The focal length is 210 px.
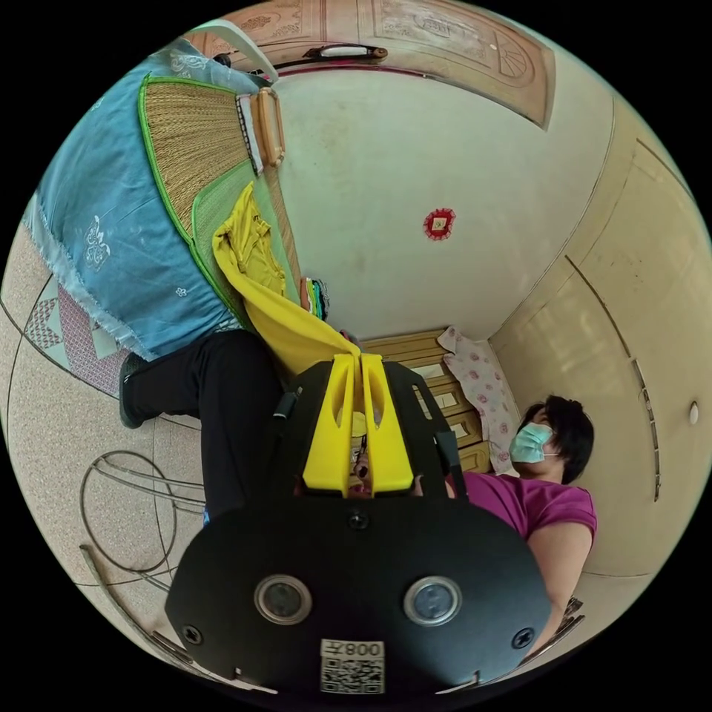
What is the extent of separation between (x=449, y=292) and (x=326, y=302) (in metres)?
1.497

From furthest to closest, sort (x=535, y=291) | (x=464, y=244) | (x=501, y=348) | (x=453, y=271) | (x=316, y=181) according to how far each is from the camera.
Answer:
1. (x=501, y=348)
2. (x=535, y=291)
3. (x=453, y=271)
4. (x=464, y=244)
5. (x=316, y=181)

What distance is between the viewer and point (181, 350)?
0.423 meters

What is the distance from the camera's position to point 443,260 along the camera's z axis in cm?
181.5

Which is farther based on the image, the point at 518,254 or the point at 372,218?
the point at 518,254

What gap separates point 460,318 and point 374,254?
169.2cm

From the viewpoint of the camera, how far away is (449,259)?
1.812 metres

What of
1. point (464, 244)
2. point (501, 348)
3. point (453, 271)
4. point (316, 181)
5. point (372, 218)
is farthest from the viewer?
point (501, 348)

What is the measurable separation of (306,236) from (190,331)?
132.0 centimetres

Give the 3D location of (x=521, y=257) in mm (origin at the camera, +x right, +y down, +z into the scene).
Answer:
(1868, -1201, 1787)

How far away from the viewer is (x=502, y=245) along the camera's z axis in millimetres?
1650

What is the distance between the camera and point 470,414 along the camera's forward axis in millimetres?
2317

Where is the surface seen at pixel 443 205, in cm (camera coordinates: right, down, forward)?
(66.3, -124.1, 130.5)

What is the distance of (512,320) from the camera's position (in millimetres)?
2782

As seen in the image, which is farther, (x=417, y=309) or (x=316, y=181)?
(x=417, y=309)

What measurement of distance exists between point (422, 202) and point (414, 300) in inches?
45.06

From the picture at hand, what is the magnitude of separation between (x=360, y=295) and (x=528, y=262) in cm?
210.1

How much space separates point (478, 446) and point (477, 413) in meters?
0.412

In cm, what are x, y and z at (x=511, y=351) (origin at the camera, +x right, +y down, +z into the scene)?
(248.2, -17.7, 288.3)

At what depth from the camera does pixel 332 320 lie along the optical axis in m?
2.351

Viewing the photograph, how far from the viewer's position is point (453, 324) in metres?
2.835

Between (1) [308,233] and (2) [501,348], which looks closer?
(1) [308,233]

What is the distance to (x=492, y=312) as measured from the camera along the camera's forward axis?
268.4 cm
